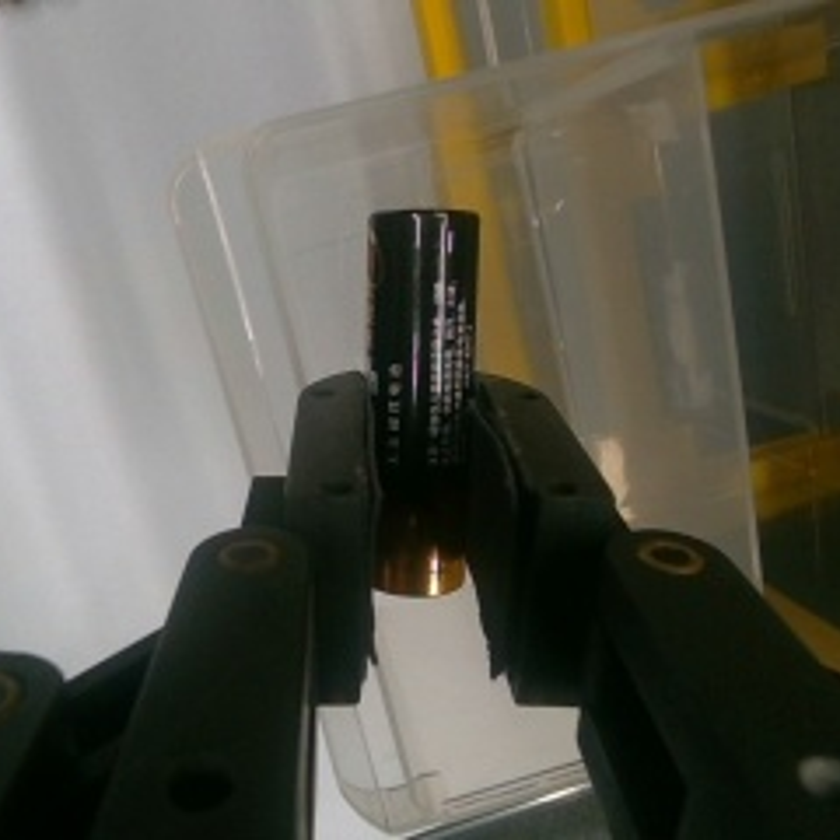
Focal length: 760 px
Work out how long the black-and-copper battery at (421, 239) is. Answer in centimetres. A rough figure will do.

5 cm

